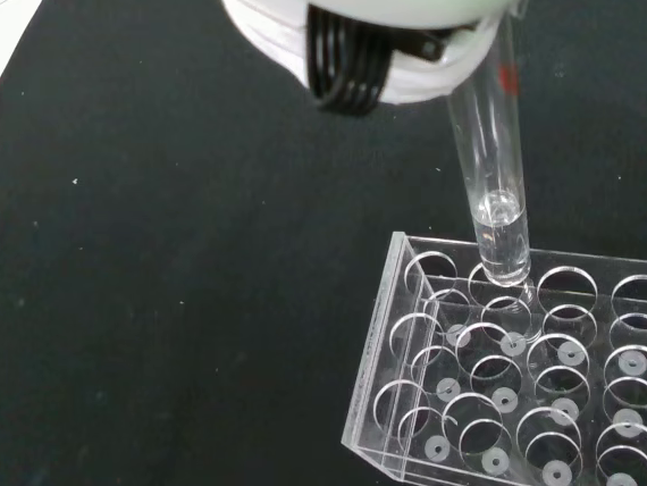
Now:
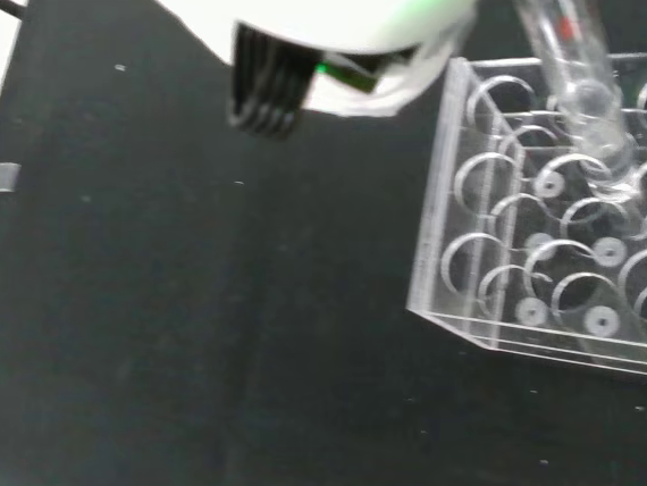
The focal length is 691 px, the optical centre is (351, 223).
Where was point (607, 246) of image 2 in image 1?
[503, 395]
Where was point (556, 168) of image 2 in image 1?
[466, 325]
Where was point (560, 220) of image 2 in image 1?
[469, 374]
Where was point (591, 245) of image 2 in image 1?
[492, 396]
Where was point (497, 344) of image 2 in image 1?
[405, 476]
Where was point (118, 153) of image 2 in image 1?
[61, 262]
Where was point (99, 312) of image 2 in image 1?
[20, 417]
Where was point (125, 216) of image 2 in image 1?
[60, 323]
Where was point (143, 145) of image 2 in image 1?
[88, 258]
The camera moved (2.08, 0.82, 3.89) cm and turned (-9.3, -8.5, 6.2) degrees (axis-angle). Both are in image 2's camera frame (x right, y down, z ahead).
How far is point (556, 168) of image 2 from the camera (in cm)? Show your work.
Same point in image 1: (466, 325)
Lens distortion: small
With the camera's turn undone = (466, 325) rotated by (9.3, 8.5, -6.2) degrees = (578, 195)
Parallax in y = 195 - 168 = 27 px
Pixels from centre = 195 - 223 = -28 px
Depth = (focal length * move down - pixels from centre * move ahead) / parallax = (691 * 0.82 - (-28) * 3.89) / 27 = (566.62 - (-108.92)) / 27 = 675.54 / 27 = 25.0 cm
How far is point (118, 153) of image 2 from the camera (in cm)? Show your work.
Same point in image 1: (61, 262)
Lens distortion: small
With the camera's turn undone = (61, 262) rotated by (9.3, 8.5, -6.2) degrees = (175, 175)
Parallax in x = 175 - 118 = 57 px
Pixels from centre = 175 - 351 = -176 px
Depth = (focal length * move right - pixels from centre * move ahead) / parallax = (691 * 2.08 - (-176) * 3.89) / 57 = (1437.28 - (-684.64)) / 57 = 2121.92 / 57 = 37.2 cm
